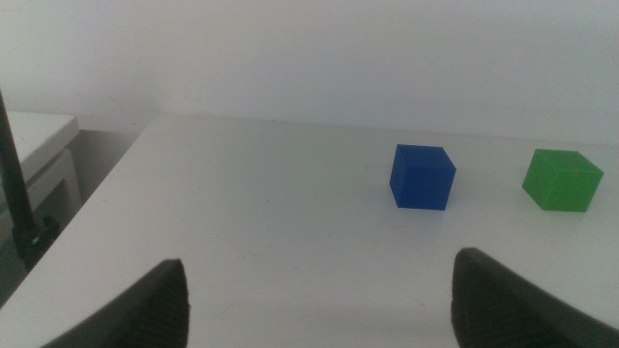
Determine the left-right offset of the green cube at pixel (564, 177) from the fingertips.
(A) right 10.2 inches
(B) left 10.2 inches
Answer: A
L/R offset to the blue cube at pixel (424, 168) from the tips?
(A) left 4.4 inches
(B) right 4.4 inches
Answer: B
Quick check: fingertips to the green cube at pixel (564, 177), along the approach axis, how far?
(A) 6.0 inches
(B) 12.5 inches
Answer: B
